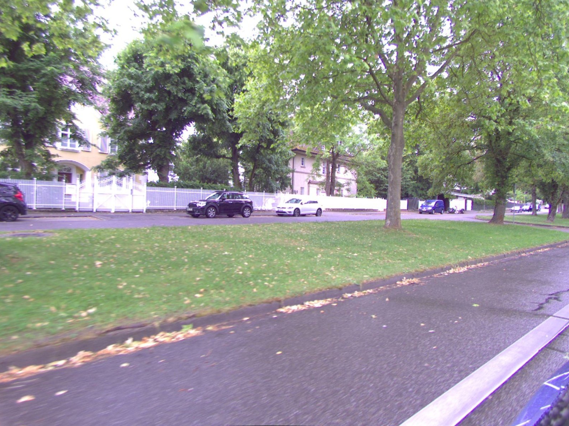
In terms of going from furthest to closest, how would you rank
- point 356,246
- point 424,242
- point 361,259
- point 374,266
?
point 424,242 > point 356,246 > point 361,259 > point 374,266

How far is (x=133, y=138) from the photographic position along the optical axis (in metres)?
25.4

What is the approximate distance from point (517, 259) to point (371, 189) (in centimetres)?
2906

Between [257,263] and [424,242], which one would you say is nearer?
[257,263]

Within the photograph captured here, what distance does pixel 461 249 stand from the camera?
38.5 ft

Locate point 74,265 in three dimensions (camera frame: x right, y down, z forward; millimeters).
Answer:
(-3678, 888, 6056)

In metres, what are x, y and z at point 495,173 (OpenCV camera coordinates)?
(13.91, -2.55, 23.78)

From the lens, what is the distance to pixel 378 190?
4009cm

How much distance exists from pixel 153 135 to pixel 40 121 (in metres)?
7.29

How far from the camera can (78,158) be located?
1091 inches

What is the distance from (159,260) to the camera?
6911 mm

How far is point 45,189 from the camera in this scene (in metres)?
18.5

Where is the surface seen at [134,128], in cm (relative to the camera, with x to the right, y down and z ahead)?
(-1038, -560, 2395)

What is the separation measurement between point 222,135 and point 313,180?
18478mm

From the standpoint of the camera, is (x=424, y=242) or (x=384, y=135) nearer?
(x=424, y=242)

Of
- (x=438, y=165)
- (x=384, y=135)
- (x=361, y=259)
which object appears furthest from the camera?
(x=438, y=165)

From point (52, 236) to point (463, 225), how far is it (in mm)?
19338

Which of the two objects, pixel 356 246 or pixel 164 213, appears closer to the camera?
pixel 356 246

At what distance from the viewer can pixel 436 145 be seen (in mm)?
22613

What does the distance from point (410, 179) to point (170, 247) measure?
52486mm

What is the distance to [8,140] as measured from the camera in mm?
20164

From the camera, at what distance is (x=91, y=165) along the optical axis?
2847 centimetres

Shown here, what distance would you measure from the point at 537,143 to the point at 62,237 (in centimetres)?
2305
